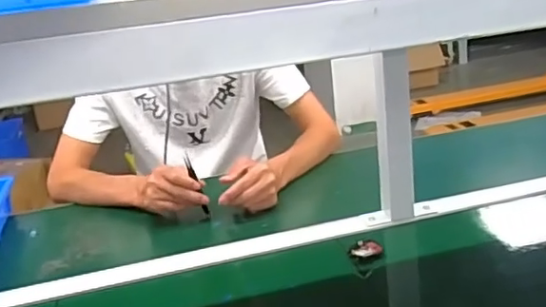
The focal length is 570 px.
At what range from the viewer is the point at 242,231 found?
0.971 meters

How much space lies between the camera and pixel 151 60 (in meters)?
0.353

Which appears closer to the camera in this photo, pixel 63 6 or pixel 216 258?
pixel 63 6

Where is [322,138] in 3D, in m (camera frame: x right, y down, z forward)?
(0.097, -0.034, 1.126)

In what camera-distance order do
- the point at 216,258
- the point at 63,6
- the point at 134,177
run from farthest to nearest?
the point at 134,177 → the point at 216,258 → the point at 63,6

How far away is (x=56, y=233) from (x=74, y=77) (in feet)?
2.475

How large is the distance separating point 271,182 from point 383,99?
23.8 centimetres

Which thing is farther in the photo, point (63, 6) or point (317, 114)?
point (317, 114)

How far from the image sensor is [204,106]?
1.169 meters

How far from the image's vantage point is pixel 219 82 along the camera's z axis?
1150 mm

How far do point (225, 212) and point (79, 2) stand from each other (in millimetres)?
679

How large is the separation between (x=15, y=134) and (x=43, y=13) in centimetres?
252.0

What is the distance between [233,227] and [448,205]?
0.346 metres

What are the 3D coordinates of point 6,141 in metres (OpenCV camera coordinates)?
(-1.227, -0.066, 2.632)

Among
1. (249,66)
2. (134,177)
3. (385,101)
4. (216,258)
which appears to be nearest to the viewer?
(249,66)

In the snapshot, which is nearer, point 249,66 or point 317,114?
point 249,66

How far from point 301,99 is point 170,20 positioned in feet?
2.733

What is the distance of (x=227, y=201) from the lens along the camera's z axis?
935mm

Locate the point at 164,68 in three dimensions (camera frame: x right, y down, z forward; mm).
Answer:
(-69, -54, 357)

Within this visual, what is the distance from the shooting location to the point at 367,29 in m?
0.383

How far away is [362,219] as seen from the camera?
90.1cm

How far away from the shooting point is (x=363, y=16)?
38.0 centimetres

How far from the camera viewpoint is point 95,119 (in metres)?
1.132
